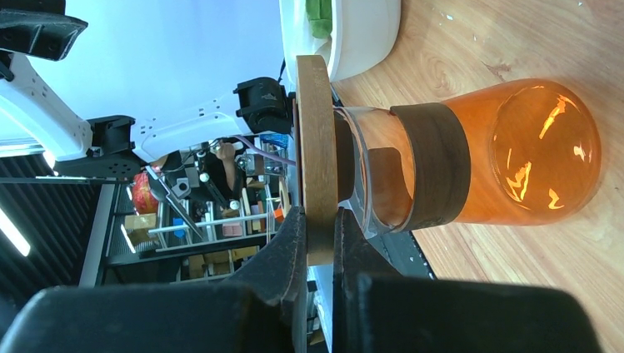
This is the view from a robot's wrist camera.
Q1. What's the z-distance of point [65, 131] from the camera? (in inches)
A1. Point [65, 131] sits about 21.1 inches away.

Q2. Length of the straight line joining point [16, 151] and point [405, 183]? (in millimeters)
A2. That's roughly 1041 millimeters.

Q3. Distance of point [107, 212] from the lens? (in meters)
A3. Roughly 4.675 meters from the viewpoint.

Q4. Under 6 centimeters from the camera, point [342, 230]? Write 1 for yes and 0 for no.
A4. 0

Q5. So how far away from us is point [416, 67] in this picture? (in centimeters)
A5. Its depth is about 34.4 centimeters.

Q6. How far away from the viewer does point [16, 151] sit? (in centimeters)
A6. Somewhere near 87.4 centimeters.

